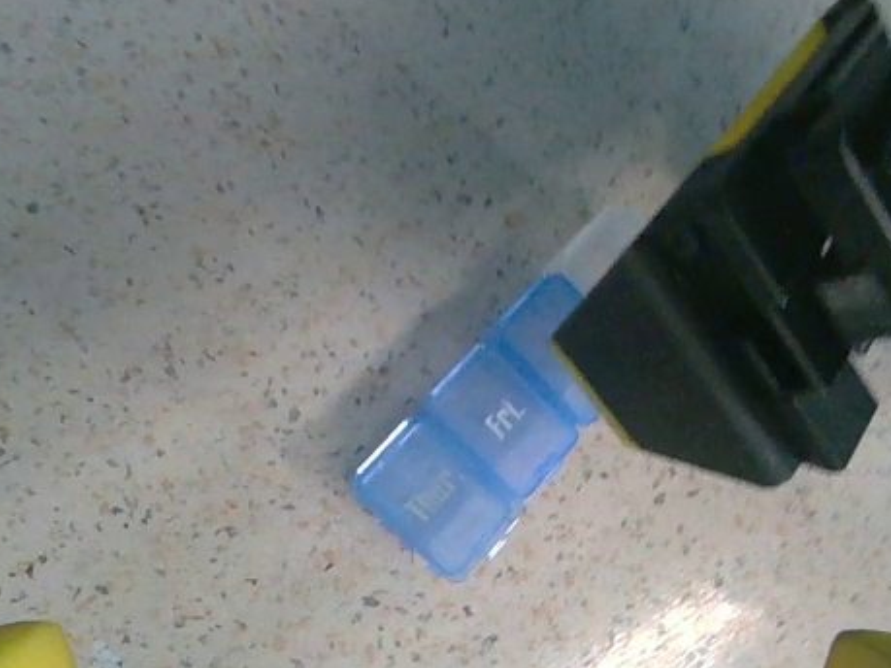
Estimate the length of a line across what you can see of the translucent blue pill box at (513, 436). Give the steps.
Real size ≈ 4.0 cm
Edge pixels: (448, 375), (553, 474)
Size in the image = √((553 − 448)² + (474 − 375)²) = 144 px
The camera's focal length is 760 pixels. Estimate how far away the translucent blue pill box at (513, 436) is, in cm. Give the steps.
Distance = focal length × real size ÷ size in the image = 760 × 4.0 ÷ 144 = 21.1 cm
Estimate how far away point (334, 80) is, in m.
0.225
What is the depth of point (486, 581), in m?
0.226
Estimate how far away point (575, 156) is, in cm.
24.2
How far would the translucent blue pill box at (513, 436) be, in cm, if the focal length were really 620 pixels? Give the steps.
Distance = focal length × real size ÷ size in the image = 620 × 4.0 ÷ 144 = 17.2 cm
